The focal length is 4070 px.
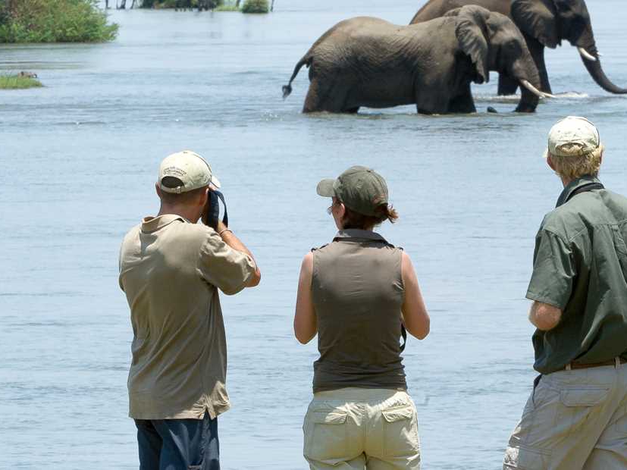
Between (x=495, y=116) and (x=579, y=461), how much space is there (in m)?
44.9

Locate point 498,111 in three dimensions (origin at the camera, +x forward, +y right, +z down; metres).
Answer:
(60.00, 2.73, -1.82)

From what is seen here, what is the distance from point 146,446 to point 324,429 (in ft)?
2.36

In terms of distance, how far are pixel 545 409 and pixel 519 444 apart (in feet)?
0.91

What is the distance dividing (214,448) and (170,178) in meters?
0.82

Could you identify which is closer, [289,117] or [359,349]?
[359,349]

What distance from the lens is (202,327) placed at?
11.8 metres

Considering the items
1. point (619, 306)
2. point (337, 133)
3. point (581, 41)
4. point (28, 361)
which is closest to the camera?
point (619, 306)

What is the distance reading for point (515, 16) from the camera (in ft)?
212

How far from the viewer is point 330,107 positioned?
58.4 metres

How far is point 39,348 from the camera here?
2102cm

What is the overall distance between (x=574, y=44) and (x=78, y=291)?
42.7m

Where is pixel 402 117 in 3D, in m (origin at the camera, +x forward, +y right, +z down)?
(57.18, 1.26, -1.66)

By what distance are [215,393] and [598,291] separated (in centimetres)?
125

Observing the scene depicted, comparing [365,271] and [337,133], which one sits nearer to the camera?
[365,271]

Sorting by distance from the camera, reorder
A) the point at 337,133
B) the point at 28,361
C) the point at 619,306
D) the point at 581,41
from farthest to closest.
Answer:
the point at 581,41 → the point at 337,133 → the point at 28,361 → the point at 619,306

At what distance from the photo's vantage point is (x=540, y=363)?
1173cm

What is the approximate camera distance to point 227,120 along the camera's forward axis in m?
54.4

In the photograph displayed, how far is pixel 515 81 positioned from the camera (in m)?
59.7

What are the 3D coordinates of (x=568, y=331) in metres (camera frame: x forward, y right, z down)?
(11.63, 0.73, 0.28)

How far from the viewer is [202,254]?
1165 cm

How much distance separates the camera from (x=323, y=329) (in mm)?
11648

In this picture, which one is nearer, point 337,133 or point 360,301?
point 360,301
